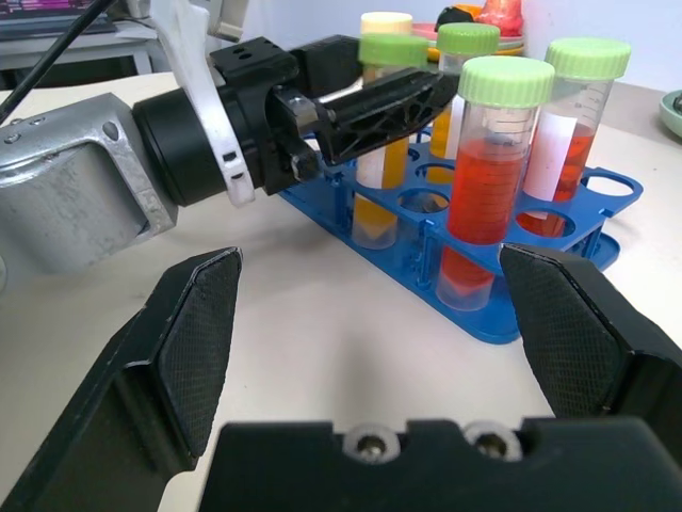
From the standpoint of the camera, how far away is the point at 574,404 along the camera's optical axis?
2.81 inches

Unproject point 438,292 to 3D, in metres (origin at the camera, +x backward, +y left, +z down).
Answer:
(-0.216, -0.052, 0.019)

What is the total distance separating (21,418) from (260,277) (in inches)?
4.89

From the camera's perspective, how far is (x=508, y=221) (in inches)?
7.52

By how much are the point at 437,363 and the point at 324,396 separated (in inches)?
2.11

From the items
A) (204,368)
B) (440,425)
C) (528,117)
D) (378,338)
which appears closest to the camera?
(440,425)

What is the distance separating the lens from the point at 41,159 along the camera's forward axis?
0.447 feet

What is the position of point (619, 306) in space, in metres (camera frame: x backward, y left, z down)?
(-0.069, -0.047, 0.008)

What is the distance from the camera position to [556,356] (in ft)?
0.253

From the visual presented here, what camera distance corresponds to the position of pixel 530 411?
16.9cm

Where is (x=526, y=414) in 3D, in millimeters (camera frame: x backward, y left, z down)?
(-168, -77, 64)

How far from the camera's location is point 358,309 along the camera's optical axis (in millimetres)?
220

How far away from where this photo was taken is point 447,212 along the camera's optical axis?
20.7cm

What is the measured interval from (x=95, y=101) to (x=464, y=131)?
0.458ft

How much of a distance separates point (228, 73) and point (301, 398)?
136mm

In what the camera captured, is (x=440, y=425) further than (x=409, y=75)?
No

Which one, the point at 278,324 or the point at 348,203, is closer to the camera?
the point at 278,324

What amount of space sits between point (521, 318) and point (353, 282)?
149 millimetres

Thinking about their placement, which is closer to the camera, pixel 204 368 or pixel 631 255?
pixel 204 368

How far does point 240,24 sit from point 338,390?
0.177m

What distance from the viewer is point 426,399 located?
0.574 ft

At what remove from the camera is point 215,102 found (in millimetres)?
163

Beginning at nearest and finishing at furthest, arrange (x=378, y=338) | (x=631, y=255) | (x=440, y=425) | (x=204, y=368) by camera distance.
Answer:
(x=440, y=425), (x=204, y=368), (x=378, y=338), (x=631, y=255)
